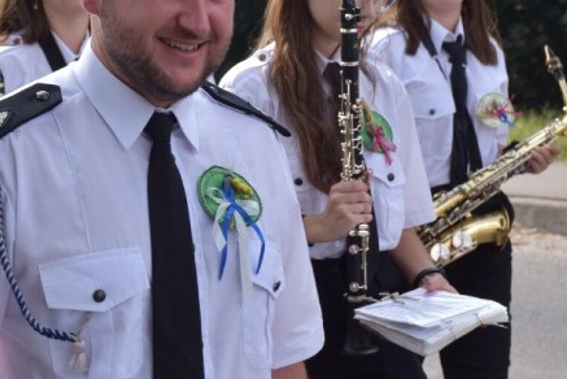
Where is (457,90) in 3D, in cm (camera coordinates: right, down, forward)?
(63, -36, 578)

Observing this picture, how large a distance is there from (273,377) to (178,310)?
1.44ft

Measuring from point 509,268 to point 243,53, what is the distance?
14.2 meters

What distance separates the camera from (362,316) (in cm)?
412

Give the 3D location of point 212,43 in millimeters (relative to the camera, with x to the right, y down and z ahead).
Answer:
(-124, -255, 2745)

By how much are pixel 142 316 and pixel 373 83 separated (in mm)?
2133

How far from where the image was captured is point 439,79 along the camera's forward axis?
574 centimetres

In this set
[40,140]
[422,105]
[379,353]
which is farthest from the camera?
[422,105]

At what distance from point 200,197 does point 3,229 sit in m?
0.38

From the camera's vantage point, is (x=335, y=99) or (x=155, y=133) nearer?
(x=155, y=133)

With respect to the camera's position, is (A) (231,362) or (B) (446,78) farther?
(B) (446,78)

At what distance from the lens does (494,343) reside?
5.35 meters

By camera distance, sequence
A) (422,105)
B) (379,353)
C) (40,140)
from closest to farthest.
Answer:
1. (40,140)
2. (379,353)
3. (422,105)

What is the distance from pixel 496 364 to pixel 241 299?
2.64 metres

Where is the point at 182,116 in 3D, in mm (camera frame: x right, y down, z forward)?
(-184, -134, 2866)

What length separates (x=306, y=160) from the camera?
4564 mm

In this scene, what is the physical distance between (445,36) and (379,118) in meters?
1.35

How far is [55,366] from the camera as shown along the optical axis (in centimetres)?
268

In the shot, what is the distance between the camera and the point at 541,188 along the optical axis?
11660 millimetres

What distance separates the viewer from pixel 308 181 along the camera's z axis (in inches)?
181

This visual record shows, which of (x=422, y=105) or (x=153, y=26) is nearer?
(x=153, y=26)

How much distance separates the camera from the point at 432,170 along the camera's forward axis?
18.9ft

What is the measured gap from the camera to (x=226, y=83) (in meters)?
4.75
